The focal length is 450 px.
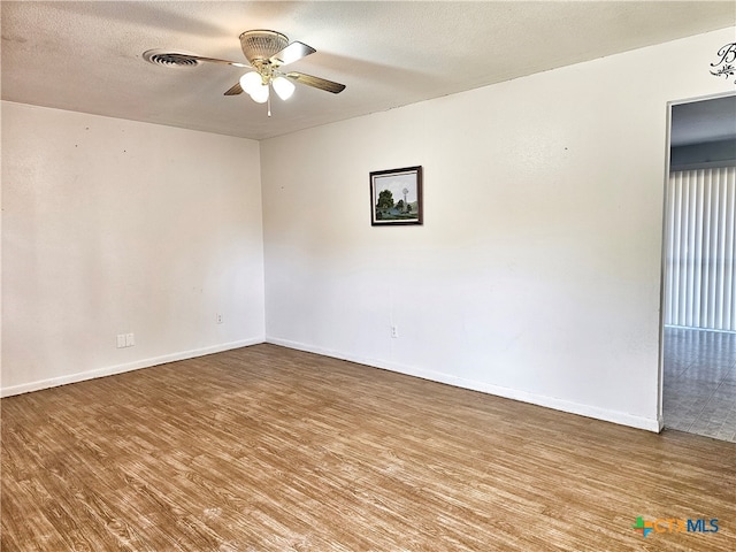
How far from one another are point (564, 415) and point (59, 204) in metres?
4.71

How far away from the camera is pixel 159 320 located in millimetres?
4930

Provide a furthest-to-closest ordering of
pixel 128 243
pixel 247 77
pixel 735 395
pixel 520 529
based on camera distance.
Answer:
pixel 128 243 > pixel 735 395 > pixel 247 77 > pixel 520 529

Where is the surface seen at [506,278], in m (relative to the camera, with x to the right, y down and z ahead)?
(1.13, 0.02, 3.70)

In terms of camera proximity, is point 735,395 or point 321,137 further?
point 321,137

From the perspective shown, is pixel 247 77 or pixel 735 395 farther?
pixel 735 395

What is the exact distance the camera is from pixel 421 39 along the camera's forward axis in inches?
108

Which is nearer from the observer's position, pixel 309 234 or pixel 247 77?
pixel 247 77

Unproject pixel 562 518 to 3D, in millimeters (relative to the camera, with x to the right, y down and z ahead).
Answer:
(909, 1129, 2119)

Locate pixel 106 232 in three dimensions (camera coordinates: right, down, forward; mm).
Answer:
(-2597, -428, 4512)

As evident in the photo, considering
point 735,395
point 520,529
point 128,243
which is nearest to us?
point 520,529

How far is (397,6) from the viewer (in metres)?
2.33

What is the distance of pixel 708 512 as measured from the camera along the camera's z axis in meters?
2.14

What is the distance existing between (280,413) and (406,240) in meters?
1.95

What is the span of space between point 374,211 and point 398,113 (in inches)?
37.9

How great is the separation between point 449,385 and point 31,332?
12.4 feet

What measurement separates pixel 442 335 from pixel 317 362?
1.49 metres

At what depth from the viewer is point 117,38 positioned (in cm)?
267

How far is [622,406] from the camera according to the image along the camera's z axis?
3168mm

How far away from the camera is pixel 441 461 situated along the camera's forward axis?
2.69m

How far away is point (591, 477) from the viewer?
247 cm

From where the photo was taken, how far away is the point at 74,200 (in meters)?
4.30

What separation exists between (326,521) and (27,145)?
4087 mm
